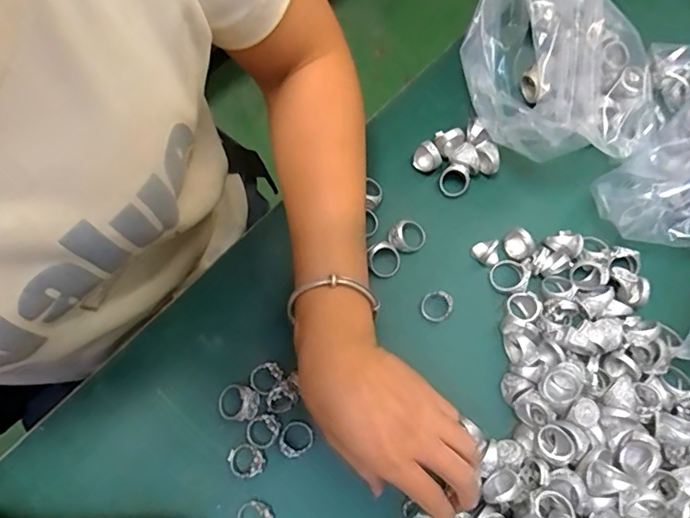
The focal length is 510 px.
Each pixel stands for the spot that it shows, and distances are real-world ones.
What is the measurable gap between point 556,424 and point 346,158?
0.234m

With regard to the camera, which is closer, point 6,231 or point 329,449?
point 6,231

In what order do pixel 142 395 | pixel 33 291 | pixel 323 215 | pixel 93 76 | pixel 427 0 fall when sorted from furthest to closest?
pixel 427 0, pixel 142 395, pixel 323 215, pixel 33 291, pixel 93 76

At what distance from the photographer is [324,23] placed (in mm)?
339

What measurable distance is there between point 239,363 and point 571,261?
26.5 centimetres

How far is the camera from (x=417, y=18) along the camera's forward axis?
138.9 cm

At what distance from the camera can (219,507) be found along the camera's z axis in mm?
348

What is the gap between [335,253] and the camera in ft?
1.079

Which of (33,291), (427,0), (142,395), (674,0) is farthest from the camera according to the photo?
(427,0)

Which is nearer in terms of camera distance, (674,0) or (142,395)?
(142,395)

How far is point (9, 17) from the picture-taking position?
18.4 cm

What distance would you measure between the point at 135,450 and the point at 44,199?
0.214m

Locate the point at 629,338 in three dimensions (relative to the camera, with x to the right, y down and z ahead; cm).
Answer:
(21.1, 5.9, 37.8)

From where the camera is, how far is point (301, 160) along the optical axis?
346 mm

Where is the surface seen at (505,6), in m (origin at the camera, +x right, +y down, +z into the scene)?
(0.133, -0.209, 0.422)

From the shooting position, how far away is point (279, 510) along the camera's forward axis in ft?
1.155

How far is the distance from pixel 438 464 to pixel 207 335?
189mm

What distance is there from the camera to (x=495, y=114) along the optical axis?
0.426 metres

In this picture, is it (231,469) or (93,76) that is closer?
(93,76)

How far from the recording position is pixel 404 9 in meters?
1.388

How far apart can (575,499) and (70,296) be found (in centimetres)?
32.2

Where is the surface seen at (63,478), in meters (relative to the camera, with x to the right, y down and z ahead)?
(-0.194, 0.151, 0.350)

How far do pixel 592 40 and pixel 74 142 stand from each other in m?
0.382
